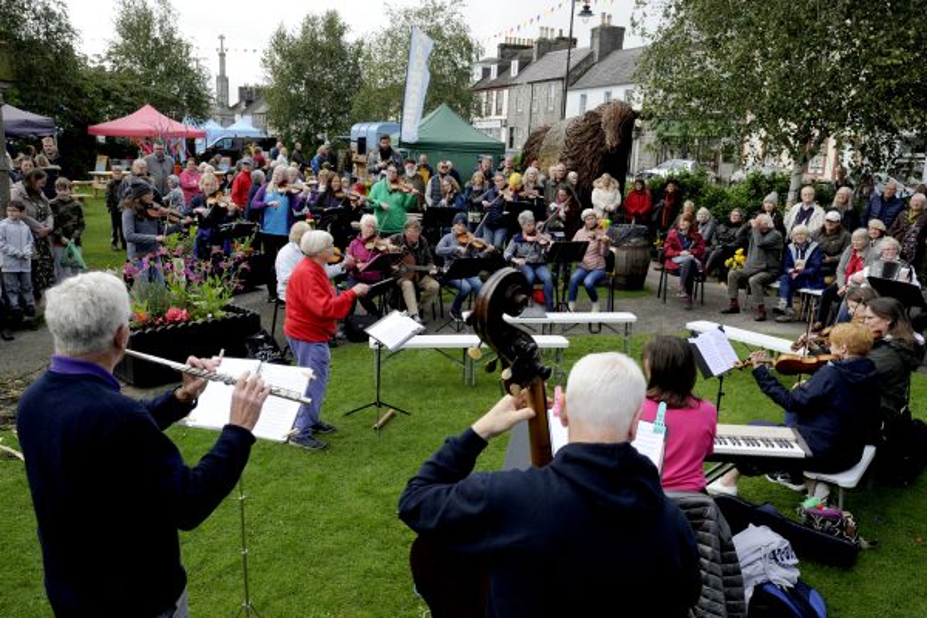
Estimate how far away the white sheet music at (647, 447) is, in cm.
363.3
